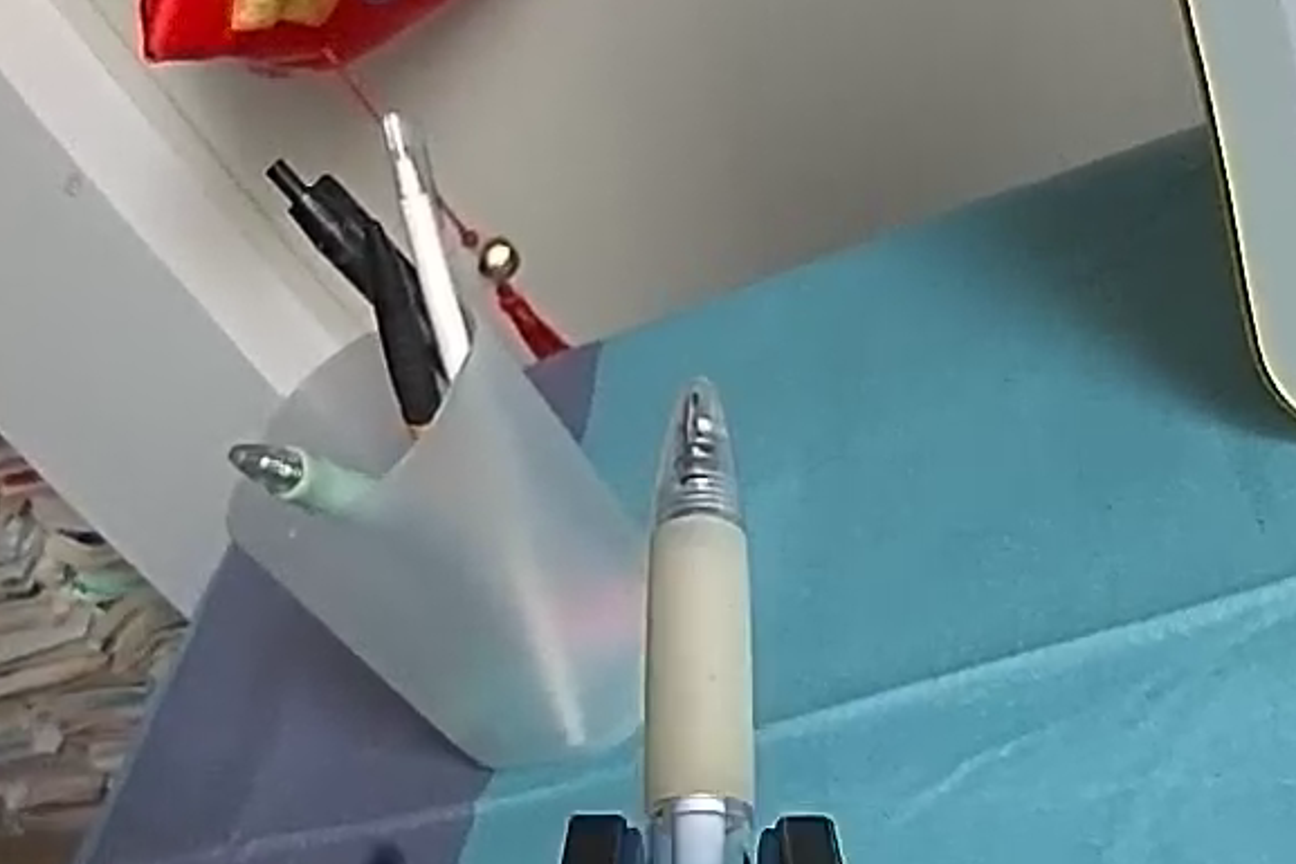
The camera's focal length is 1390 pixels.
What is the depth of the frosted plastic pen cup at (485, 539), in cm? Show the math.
Actual span ≈ 7.2 cm
Opposite edges: (368, 665), (576, 444)
Apparent span = √((576 - 368)² + (665 - 444)²) = 303 px
Depth = focal length × actual span / apparent span = 1390 × 7.2 / 303 = 33.0 cm
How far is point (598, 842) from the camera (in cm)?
11.4
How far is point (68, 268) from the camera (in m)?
0.699
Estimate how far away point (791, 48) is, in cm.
60.6
